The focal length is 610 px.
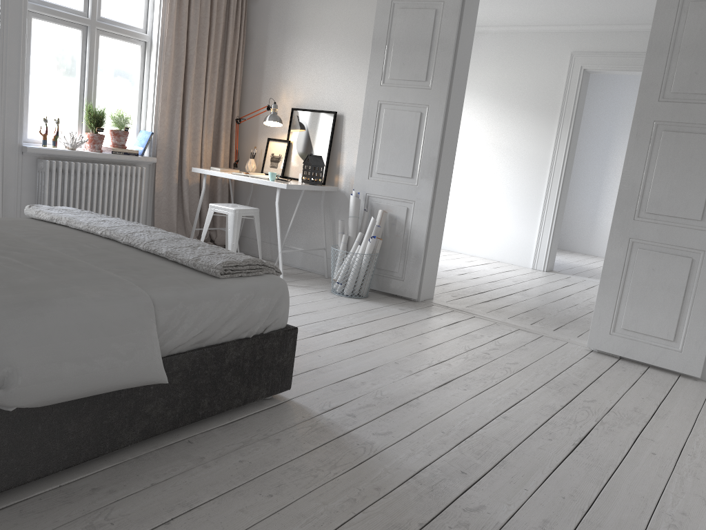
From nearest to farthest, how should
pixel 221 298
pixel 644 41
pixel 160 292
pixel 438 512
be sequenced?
pixel 438 512 → pixel 160 292 → pixel 221 298 → pixel 644 41

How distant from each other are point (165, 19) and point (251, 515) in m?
4.43

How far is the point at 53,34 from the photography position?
447 cm

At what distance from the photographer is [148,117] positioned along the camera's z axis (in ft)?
16.9

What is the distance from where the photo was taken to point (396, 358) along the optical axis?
335 centimetres

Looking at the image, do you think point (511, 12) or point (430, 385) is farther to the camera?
point (511, 12)

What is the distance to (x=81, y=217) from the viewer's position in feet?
9.37

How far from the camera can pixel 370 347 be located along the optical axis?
3.49 metres

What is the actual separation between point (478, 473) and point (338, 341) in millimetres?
1456

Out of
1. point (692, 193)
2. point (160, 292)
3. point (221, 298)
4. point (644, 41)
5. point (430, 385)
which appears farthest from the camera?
point (644, 41)

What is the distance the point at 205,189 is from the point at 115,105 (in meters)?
1.02

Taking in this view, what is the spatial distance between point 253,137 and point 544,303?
304 centimetres

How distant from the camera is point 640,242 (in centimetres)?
378

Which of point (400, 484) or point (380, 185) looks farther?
point (380, 185)

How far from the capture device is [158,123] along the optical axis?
5177 millimetres

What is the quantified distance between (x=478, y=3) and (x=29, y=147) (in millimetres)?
3412

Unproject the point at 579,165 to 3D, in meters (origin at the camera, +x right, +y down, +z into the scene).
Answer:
(3.56, -1.53, 9.62)

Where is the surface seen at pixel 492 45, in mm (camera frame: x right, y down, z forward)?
(1701, -2649, 7448)

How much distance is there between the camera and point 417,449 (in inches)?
90.8

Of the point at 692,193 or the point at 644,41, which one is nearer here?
the point at 692,193

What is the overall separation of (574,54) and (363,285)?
13.5 ft

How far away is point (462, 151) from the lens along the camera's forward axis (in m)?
7.77

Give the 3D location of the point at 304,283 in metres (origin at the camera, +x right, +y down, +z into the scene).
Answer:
(-0.39, 0.16, 4.92)
